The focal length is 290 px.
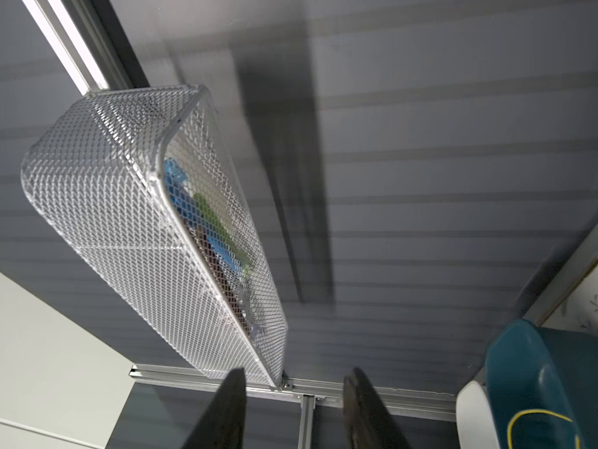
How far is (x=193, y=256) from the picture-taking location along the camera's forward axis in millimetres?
213

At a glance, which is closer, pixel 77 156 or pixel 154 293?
pixel 77 156

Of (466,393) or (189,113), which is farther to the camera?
(466,393)

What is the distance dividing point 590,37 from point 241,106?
0.871 ft

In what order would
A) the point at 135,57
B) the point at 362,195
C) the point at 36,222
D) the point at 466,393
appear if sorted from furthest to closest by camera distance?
1. the point at 466,393
2. the point at 36,222
3. the point at 362,195
4. the point at 135,57

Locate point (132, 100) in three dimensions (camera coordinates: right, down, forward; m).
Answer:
(-0.127, -0.089, 0.220)

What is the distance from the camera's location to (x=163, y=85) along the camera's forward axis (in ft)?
0.862

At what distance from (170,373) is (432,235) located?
885 mm

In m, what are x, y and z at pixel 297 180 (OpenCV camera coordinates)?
(-0.002, -0.046, 0.325)

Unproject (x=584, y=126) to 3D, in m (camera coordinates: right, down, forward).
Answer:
(0.240, -0.077, 0.248)

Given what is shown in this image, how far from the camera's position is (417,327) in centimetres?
53.5

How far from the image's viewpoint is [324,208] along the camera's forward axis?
352mm

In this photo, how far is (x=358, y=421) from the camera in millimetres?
75

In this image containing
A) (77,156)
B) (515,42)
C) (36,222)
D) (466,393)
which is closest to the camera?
(77,156)

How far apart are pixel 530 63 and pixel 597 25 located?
3.8 cm

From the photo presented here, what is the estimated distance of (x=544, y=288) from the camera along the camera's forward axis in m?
0.406

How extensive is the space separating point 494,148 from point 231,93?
0.246 m

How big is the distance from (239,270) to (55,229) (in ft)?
0.480

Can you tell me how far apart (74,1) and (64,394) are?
33.70 inches

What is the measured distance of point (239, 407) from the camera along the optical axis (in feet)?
0.283

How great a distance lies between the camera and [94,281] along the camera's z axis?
55.8cm

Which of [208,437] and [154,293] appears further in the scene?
[154,293]

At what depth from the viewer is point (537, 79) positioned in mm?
226
